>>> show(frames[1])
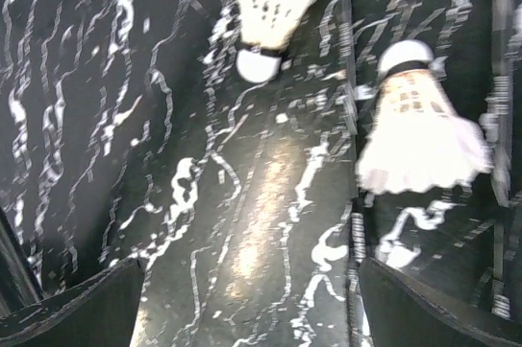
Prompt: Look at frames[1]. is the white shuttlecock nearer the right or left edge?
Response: right

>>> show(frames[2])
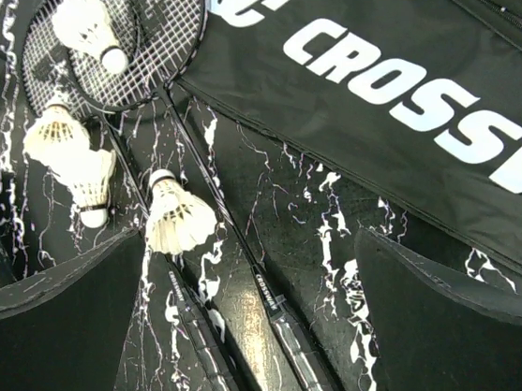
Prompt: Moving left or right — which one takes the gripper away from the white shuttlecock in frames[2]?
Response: right

